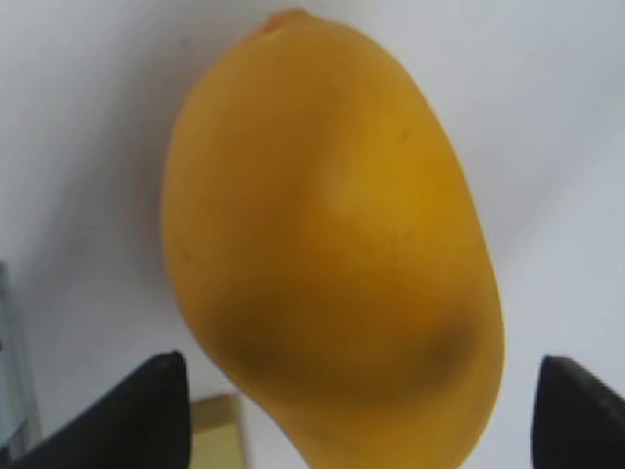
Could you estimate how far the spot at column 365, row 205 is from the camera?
Looks like 111 mm.

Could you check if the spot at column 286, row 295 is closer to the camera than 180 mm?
Yes

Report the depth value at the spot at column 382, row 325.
Close to 119 mm.

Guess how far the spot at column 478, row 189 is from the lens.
176 mm or so.

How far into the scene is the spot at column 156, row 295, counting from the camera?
Looks like 165 mm.

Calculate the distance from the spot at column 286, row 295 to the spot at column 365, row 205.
~21 mm

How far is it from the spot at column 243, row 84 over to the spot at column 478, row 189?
86 mm

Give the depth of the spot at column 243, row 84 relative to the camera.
It's about 113 mm away.

